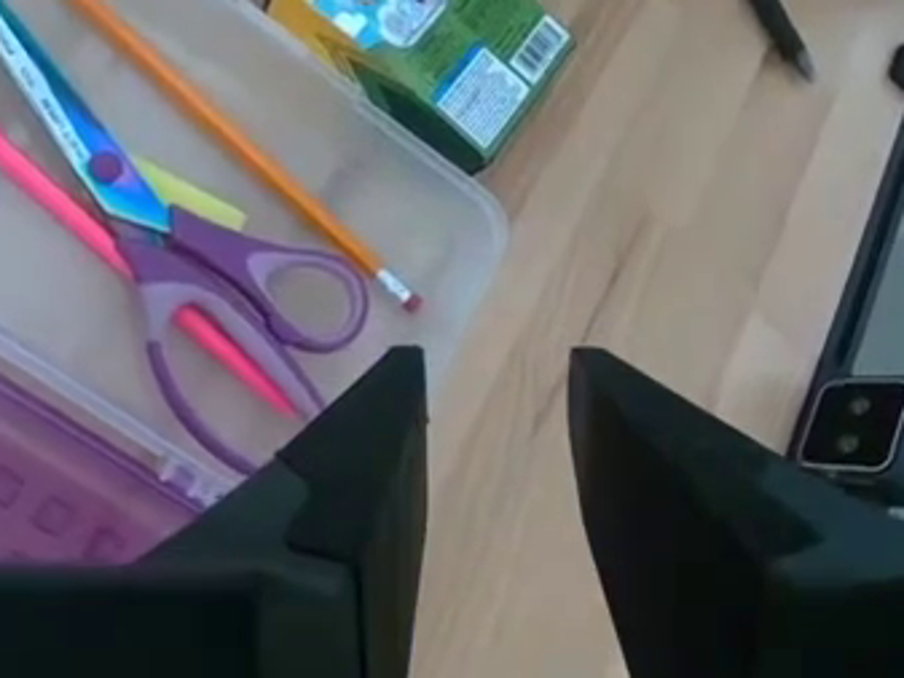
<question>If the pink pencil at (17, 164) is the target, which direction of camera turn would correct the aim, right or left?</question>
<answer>left</answer>
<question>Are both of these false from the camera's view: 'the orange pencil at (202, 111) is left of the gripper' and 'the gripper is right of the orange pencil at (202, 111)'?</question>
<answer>no</answer>
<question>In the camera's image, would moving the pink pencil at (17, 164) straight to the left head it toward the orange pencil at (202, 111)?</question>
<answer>no</answer>
